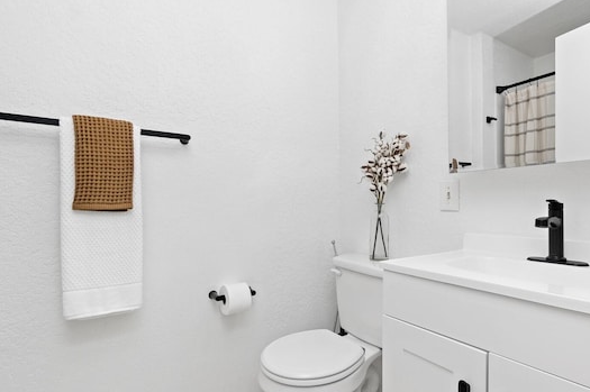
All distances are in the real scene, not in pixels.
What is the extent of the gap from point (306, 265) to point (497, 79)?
1.24m

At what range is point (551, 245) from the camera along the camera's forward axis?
1.01m

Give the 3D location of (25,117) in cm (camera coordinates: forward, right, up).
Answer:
(119, -92, 27)

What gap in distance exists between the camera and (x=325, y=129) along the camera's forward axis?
6.39 ft

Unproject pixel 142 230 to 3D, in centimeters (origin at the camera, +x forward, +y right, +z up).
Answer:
(138, -61, -14)

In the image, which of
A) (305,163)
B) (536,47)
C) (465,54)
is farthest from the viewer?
(305,163)

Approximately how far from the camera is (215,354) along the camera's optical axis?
1.60 metres

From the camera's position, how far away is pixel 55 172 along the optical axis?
1275 millimetres

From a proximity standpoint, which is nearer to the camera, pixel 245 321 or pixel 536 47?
pixel 536 47

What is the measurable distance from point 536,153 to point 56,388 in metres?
1.85

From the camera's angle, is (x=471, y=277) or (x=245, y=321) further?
(x=245, y=321)

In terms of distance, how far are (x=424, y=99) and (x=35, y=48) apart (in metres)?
1.53

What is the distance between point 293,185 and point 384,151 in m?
0.52

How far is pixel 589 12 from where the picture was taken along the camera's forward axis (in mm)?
947

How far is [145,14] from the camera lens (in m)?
1.44

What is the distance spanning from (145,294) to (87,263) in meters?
0.29

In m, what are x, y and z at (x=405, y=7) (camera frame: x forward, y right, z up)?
(1.57, 0.52, 0.89)

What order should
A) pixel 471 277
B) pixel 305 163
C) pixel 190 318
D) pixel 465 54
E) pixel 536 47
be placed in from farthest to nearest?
pixel 305 163, pixel 190 318, pixel 465 54, pixel 536 47, pixel 471 277

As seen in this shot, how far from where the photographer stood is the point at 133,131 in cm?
134

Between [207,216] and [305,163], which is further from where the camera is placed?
[305,163]

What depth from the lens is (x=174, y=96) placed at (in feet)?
4.95

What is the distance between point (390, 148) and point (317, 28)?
870 mm

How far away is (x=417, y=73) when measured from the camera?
1513 mm
